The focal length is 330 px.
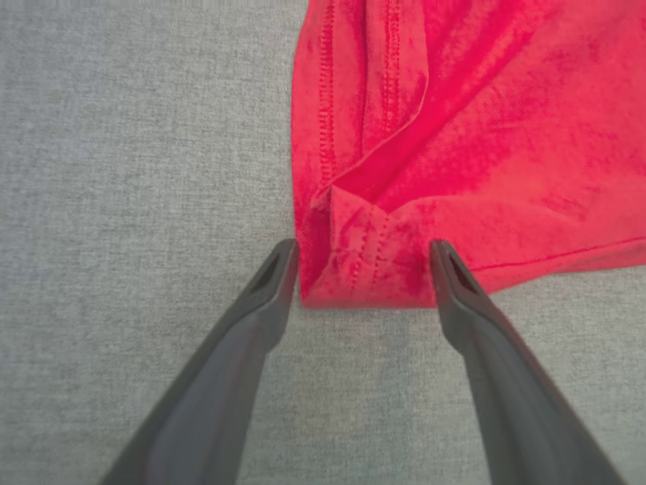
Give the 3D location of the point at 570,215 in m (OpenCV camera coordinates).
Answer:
(0.101, -0.011, 0.125)

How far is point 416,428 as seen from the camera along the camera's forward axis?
0.377ft

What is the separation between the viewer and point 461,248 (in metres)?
0.120

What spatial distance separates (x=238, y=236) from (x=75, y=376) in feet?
0.215

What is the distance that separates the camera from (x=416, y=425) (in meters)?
0.115

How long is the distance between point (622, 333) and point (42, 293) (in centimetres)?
21.6

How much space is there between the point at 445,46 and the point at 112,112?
0.135 m

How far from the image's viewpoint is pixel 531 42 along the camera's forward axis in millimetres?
136

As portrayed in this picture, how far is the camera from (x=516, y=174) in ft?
0.425

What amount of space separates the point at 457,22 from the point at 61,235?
0.575 feet

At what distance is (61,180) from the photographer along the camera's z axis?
11.7 cm

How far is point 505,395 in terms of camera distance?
0.061 meters

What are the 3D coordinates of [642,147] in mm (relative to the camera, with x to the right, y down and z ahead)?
(147, -44, 134)

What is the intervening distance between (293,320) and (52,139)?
0.105 metres

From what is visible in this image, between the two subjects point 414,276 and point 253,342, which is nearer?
point 253,342

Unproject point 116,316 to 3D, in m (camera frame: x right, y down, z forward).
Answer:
(-0.066, 0.024, 0.111)

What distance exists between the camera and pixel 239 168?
0.123m

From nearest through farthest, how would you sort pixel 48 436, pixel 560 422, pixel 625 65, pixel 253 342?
pixel 560 422 → pixel 253 342 → pixel 48 436 → pixel 625 65

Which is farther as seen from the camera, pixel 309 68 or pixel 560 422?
pixel 309 68

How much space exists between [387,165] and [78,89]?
117mm

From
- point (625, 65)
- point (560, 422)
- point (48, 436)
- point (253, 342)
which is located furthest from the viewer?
point (625, 65)

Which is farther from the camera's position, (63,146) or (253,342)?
(63,146)

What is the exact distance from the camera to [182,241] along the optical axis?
11.7cm
